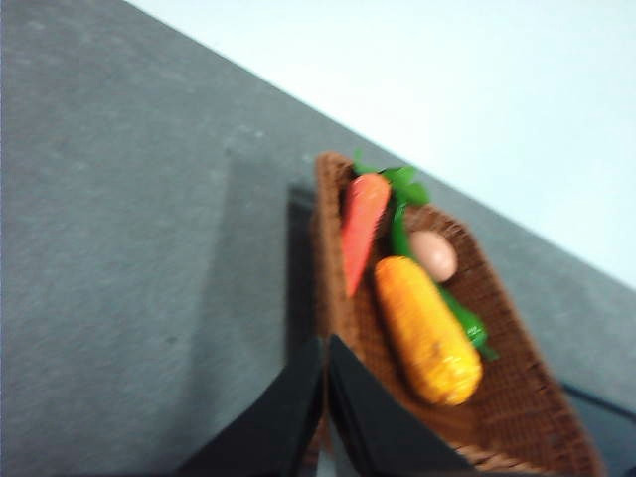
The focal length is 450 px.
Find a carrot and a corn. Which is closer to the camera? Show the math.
Carrot: at (370, 189), depth ~ 40.5 cm
Corn: at (438, 357), depth ~ 29.5 cm
Depths: 29.5 < 40.5
Closer: corn
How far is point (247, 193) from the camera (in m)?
0.42
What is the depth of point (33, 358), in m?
0.21
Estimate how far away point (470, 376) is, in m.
0.29
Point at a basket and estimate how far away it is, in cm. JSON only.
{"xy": [518, 424], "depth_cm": 32.2}
